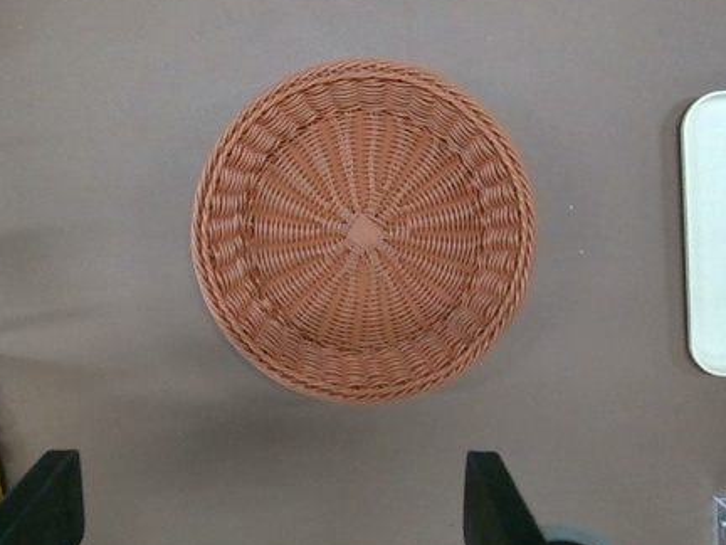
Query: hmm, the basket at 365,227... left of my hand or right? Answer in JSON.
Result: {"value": "right"}
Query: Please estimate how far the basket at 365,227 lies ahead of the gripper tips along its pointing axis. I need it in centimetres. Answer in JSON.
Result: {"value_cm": 44.0}
